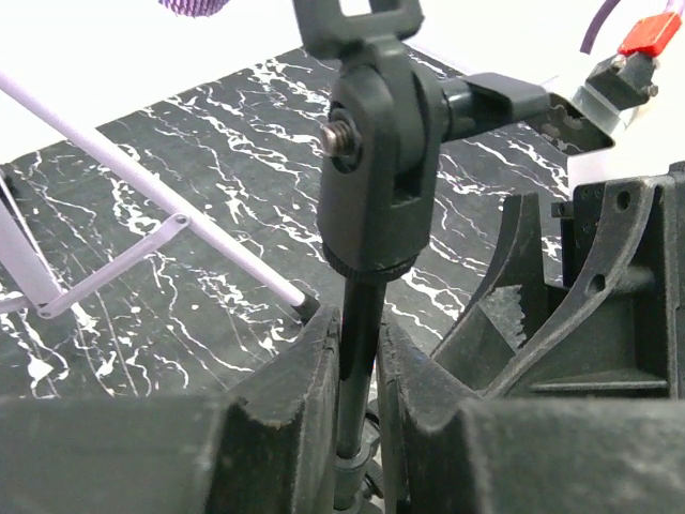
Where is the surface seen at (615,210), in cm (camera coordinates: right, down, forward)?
(10.1, -1.7, 16.5)

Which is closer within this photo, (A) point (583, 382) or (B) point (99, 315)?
(A) point (583, 382)

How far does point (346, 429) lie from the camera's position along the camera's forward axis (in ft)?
0.415

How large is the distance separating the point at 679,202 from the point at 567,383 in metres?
0.074

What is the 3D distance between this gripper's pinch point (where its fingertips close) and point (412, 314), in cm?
28.3

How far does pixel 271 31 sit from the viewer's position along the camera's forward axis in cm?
70.3

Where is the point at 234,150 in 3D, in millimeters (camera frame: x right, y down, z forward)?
(-126, -126, 555)

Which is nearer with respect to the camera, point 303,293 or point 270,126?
point 303,293

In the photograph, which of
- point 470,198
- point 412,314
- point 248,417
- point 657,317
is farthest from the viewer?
point 470,198

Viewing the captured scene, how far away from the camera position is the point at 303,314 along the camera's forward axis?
400 mm

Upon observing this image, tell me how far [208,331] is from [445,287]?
223 millimetres

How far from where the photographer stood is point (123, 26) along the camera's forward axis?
547mm

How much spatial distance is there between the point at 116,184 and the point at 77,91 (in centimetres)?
14.0

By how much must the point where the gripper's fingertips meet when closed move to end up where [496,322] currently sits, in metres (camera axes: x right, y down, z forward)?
(0.070, 0.013, 0.073)

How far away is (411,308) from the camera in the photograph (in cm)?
42.8

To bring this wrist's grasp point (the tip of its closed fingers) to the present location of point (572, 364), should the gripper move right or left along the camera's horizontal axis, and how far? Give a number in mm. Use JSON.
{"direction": "right", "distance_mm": 78}

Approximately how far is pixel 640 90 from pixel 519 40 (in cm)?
58.9

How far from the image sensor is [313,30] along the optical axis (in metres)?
0.088

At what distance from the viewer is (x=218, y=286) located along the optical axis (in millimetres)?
427

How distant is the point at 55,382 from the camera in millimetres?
356

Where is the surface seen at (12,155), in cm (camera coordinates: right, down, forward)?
(-35.6, -10.9, 51.5)

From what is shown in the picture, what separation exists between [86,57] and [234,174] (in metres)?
0.214

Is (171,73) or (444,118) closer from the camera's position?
(444,118)

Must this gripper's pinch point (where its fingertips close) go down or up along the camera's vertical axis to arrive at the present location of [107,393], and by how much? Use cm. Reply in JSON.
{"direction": "down", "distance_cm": 8.4}

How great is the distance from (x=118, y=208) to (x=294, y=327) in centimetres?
22.8

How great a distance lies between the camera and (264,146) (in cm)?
56.6

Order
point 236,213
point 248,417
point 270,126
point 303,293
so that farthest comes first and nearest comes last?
point 270,126, point 236,213, point 303,293, point 248,417
